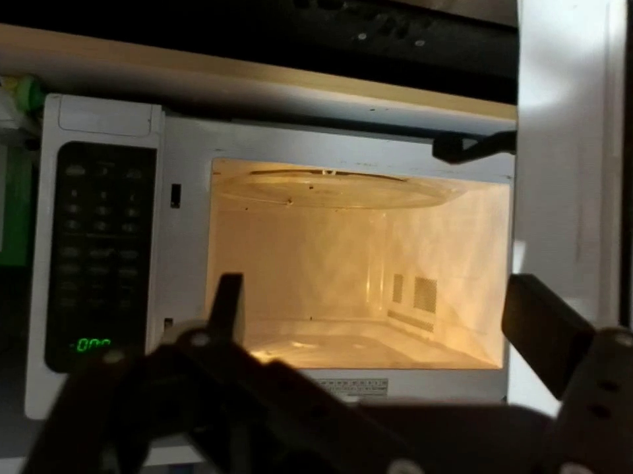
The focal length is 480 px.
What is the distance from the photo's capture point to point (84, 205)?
39.4 centimetres

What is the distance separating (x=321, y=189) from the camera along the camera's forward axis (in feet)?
1.907

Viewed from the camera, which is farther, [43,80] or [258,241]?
[258,241]

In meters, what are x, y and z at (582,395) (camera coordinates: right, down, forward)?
(0.048, 0.029, 0.092)

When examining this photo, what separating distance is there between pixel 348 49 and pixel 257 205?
32.5 centimetres

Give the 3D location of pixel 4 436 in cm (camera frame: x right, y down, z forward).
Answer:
(-28.6, 18.3, 42.4)

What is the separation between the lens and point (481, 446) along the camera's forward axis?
87mm

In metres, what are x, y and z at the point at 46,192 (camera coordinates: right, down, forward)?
(-0.224, -0.037, 0.386)

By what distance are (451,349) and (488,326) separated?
75 millimetres

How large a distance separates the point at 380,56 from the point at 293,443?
0.497 m

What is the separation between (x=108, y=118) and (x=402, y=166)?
0.288 m

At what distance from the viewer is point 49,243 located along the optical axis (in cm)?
38.5

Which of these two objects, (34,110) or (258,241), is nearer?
(34,110)

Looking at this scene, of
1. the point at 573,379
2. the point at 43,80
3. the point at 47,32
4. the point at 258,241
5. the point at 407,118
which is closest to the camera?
the point at 573,379

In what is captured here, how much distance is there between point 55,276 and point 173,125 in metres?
0.171

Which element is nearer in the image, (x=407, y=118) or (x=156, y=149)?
(x=156, y=149)

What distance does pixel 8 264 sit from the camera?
1.739 ft

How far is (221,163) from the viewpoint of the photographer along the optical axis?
0.477 m

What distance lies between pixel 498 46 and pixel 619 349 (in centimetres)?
44.6

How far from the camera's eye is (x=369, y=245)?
83.1cm

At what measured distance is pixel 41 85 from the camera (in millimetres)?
429

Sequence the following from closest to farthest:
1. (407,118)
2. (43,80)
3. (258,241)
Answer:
(43,80), (407,118), (258,241)

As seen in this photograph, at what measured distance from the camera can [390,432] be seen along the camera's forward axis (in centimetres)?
7.9
